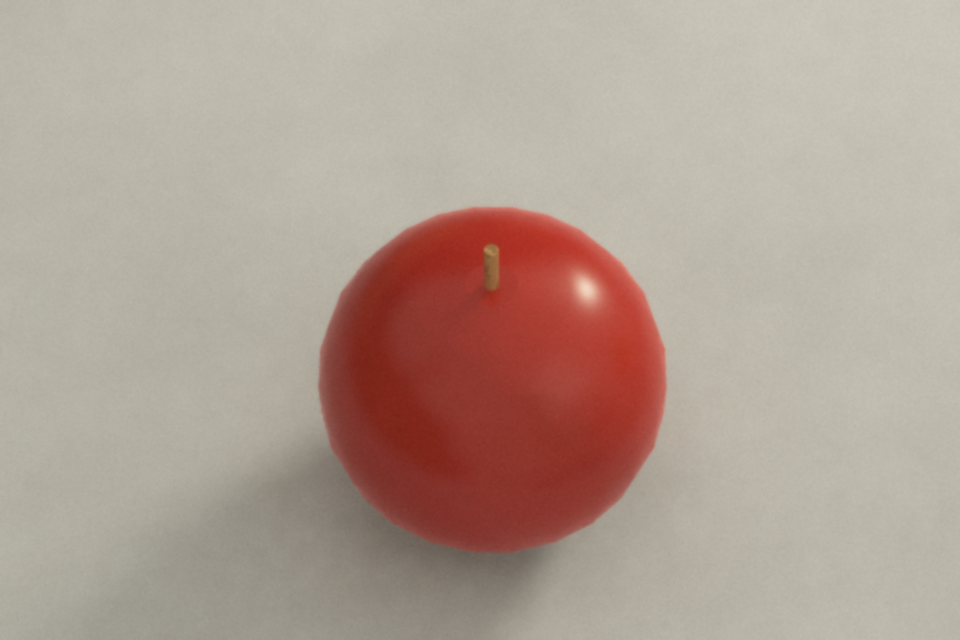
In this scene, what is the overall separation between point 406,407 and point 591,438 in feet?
0.108

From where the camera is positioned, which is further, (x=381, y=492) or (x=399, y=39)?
(x=399, y=39)

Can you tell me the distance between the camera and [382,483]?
415mm

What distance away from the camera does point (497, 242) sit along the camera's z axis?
0.416m

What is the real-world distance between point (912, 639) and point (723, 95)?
137 millimetres

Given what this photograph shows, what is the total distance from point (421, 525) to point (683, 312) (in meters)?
0.089

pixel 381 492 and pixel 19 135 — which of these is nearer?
pixel 381 492

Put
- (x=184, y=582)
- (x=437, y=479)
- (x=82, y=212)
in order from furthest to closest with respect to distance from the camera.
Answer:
(x=82, y=212) > (x=184, y=582) > (x=437, y=479)

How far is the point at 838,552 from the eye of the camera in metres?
0.446

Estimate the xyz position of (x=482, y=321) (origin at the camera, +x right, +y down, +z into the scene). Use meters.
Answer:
(0.000, 0.000, 0.405)

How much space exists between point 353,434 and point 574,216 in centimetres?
9.9

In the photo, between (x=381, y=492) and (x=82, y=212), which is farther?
(x=82, y=212)

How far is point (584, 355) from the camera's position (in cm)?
40.6

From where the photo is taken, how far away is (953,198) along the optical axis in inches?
19.50

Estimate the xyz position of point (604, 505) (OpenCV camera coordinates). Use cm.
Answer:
(2.3, 3.4, 42.2)

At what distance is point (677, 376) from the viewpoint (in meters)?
0.470

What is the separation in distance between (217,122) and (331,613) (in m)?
0.125

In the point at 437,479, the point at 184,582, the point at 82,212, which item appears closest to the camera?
the point at 437,479

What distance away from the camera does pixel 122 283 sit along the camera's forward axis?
1.589ft

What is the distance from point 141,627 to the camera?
1.436 feet

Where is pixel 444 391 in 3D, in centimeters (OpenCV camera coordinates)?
(-0.6, 1.2, 40.3)

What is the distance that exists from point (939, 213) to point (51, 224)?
0.619 feet

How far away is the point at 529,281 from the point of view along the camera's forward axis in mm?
410
